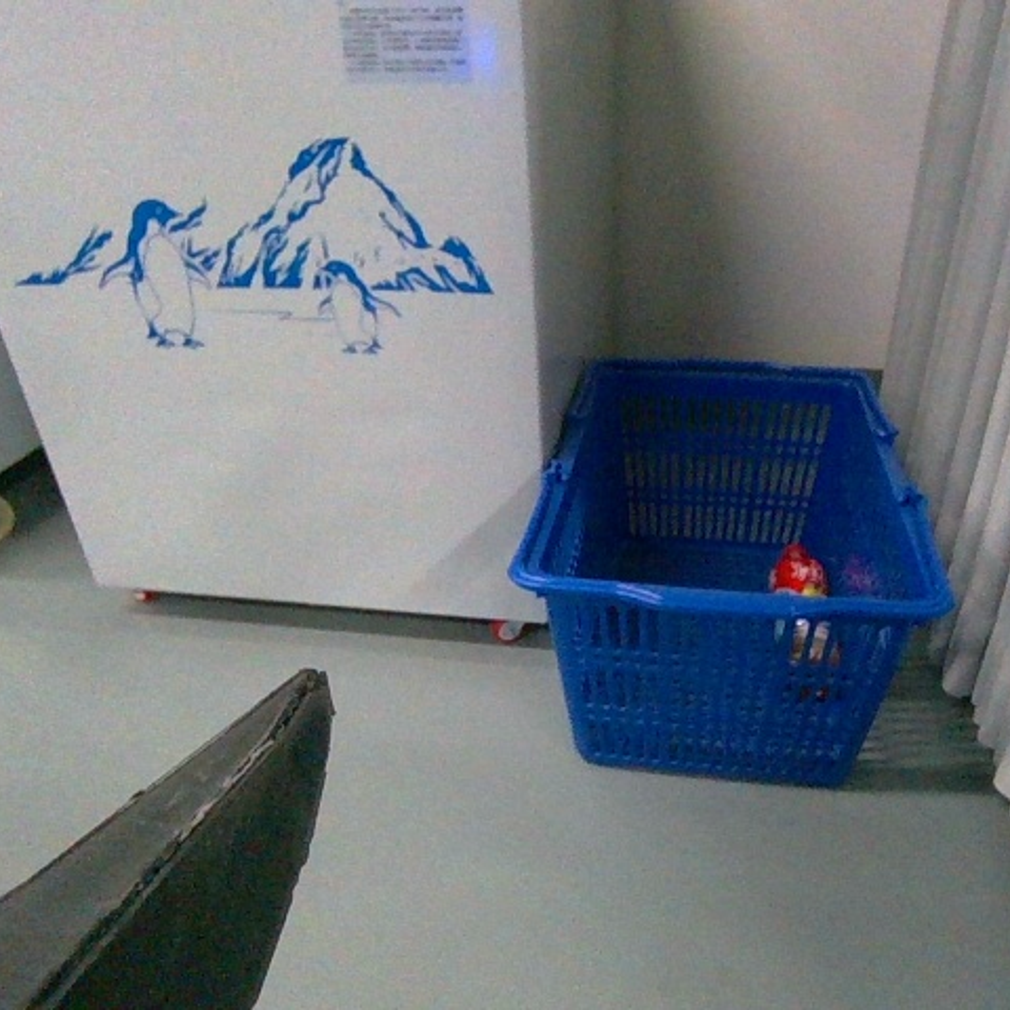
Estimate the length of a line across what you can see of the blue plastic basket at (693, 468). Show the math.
True size: about 33.0 cm
Opposite edges: (517, 556), (947, 585)
Apparent size = sqrt((947 - 517)^2 + (585 - 556)^2) = 431 px
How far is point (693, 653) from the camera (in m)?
0.70
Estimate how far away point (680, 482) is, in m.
1.05
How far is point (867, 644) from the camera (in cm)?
66.3
